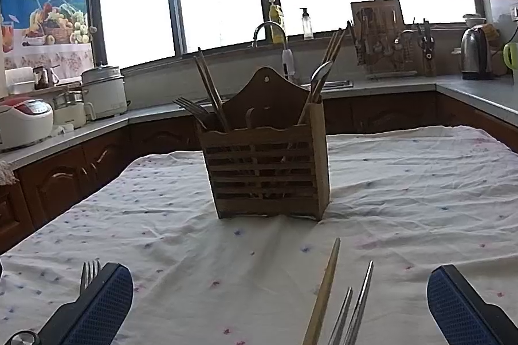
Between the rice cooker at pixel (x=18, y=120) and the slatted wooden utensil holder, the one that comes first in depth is the slatted wooden utensil holder.
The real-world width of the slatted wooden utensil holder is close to 15.2 centimetres.
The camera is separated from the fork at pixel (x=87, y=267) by 33.4 centimetres.
